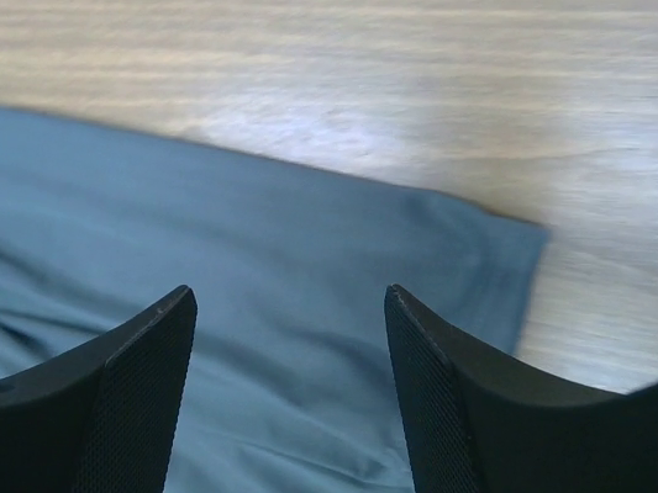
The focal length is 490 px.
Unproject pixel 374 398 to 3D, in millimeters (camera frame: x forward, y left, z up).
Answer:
(227, -21, -70)

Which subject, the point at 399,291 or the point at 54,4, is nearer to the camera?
the point at 399,291

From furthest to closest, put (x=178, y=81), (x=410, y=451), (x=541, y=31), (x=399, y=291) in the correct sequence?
(x=178, y=81) → (x=541, y=31) → (x=399, y=291) → (x=410, y=451)

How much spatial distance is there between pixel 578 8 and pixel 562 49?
1.5cm

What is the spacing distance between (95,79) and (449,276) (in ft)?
0.682

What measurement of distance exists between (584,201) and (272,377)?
0.161 metres

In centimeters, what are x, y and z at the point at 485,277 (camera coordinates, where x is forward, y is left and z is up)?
(20.0, -6.4, -1.3)

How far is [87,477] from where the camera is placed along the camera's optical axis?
0.078 metres

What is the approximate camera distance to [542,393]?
70 millimetres

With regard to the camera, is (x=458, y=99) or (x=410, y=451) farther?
(x=458, y=99)

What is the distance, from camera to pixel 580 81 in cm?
17.6

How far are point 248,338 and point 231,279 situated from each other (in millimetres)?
31

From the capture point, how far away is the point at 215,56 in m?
0.224

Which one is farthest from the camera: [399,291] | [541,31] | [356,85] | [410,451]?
[356,85]

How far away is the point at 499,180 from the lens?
0.630 feet

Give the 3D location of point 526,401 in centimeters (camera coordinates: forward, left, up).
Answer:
(6.3, -2.5, -2.0)

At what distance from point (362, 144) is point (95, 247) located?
163mm

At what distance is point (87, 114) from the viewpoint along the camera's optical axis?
0.256 m

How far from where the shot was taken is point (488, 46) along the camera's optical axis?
18.4 centimetres

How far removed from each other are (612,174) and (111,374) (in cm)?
17.7

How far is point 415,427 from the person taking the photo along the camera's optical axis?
0.378ft

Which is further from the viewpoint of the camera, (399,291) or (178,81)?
(178,81)

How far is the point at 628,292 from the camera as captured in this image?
184 mm
